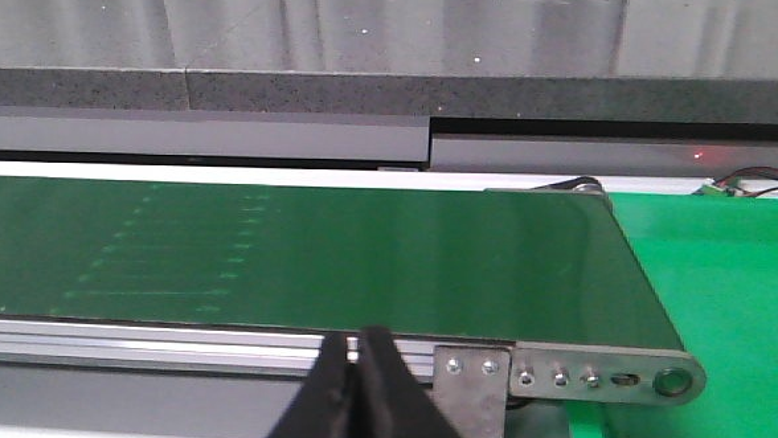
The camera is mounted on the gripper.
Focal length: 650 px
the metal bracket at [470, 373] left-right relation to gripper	right
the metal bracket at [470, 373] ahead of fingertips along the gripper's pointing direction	147 mm
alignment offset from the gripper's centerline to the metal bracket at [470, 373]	right: 51 mm, then down: 103 mm
